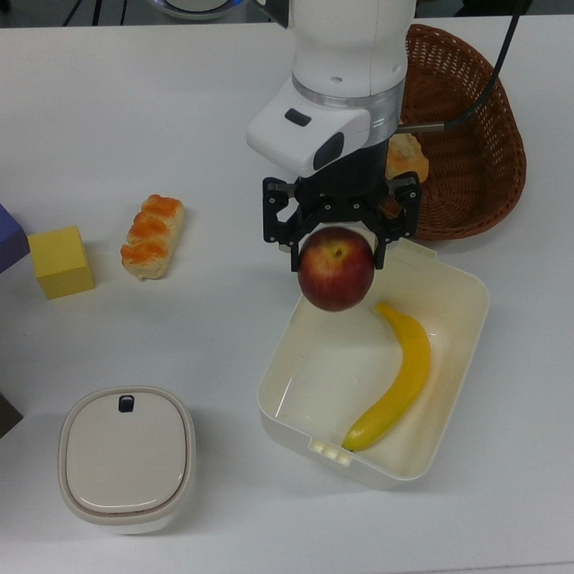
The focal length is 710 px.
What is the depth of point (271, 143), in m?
0.525
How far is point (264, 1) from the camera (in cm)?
53.3
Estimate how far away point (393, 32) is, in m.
0.485
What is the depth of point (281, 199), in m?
0.641
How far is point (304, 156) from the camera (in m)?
0.512
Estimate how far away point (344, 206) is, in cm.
63.8
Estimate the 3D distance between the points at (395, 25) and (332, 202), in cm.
18.2
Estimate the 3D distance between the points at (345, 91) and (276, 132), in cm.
5.8
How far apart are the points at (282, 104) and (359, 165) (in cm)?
8.2
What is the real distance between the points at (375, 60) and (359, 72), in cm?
1.4
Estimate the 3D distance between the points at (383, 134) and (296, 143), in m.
0.078
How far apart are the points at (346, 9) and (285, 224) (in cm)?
24.5
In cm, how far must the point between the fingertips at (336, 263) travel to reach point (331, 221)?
6.9
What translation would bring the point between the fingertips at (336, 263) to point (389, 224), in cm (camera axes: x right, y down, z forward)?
4.6, -3.6, -3.8
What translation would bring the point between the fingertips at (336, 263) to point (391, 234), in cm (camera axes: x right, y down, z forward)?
4.6, -2.5, -4.6
